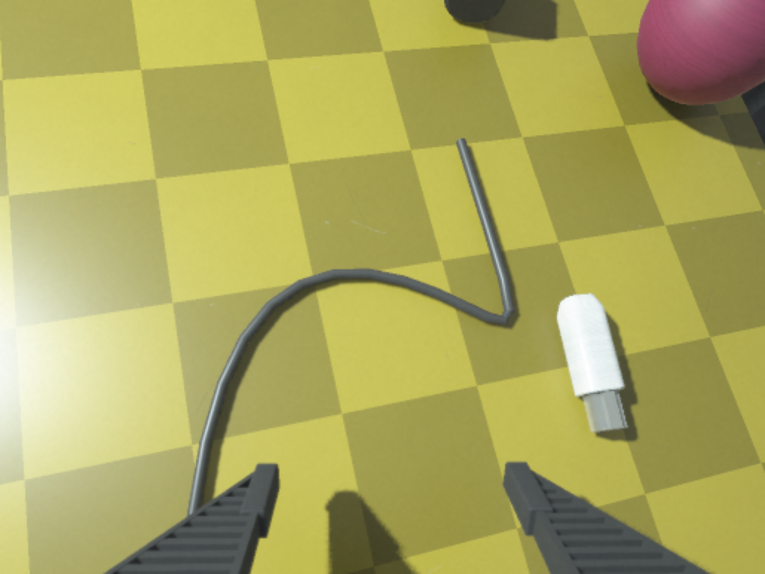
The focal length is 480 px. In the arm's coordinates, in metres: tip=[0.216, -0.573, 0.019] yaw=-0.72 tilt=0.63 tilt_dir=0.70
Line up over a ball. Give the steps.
Ball: at (716, 21)
Where the gripper would land if lowered straight down: (378, 475)
Gap right in the picture ≈ 0.135 m
Gap up in the picture ≈ 0.180 m
Picture right, in the arm's axes = (cos(yaw), sin(yaw)) = (cos(-0.72), sin(-0.72)) = (0.752, -0.659)
Picture up, in the arm's axes = (-sin(yaw), cos(yaw)) = (0.659, 0.752)
Move = gap right × picture right + gap up × picture up = 0.135 × (0.752, -0.659) + 0.180 × (0.659, 0.752) = (0.220, 0.046) m
Target = tip + move = (0.216, -0.573) + (0.220, 0.046) = (0.436, -0.527) m
Length of the move = √(0.220² + 0.046²) = 0.225 m
Lined up before the move (within 0.02 m)? 0.225 ≥ 0.02, so no
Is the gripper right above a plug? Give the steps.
Plug: at (591, 360)
Where the gripper would land if lowered straight down: (378, 475)
Gap right in the picture ≈ 0.084 m
Gap up in the picture ≈ 0.044 m
Picture right, in the arm's axes = (cos(yaw), sin(yaw)) = (cos(-0.72), sin(-0.72)) = (0.752, -0.659)
Picture up, in the arm's axes = (-sin(yaw), cos(yaw)) = (0.659, 0.752)
Move = gap right × picture right + gap up × picture up = 0.084 × (0.752, -0.659) + 0.044 × (0.659, 0.752) = (0.092, -0.022) m
Target = tip + move = (0.216, -0.573) + (0.092, -0.022) = (0.308, -0.595) m
Length of the move = √(0.092² + (-0.022)²) = 0.095 m
Lined up (within 0.02 m)? 0.095 ≥ 0.02, so no
